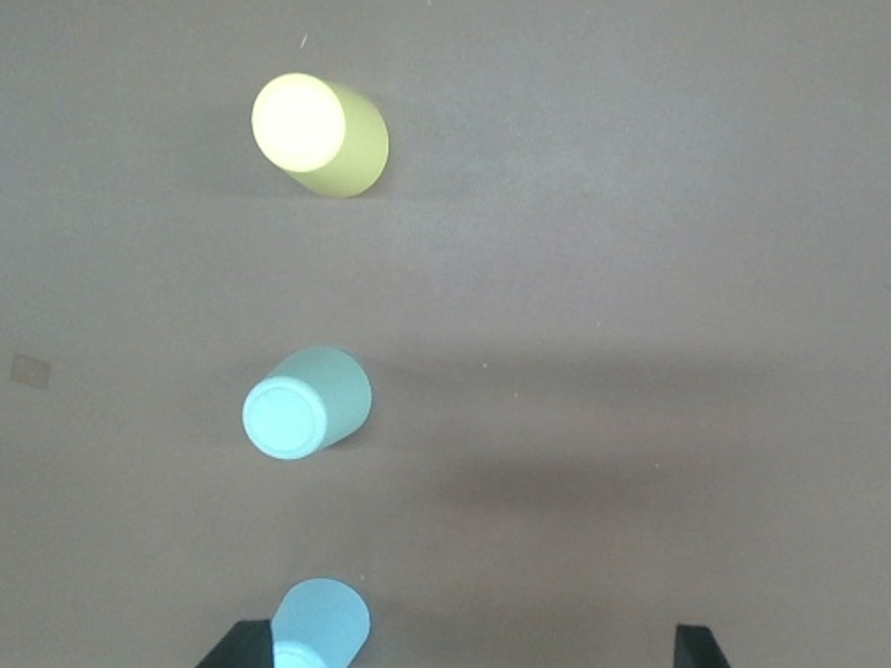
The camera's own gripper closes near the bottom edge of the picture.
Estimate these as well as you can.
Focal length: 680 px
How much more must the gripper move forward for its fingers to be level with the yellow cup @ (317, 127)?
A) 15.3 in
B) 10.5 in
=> B)
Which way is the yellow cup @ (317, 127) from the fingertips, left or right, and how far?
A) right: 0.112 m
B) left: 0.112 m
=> B)
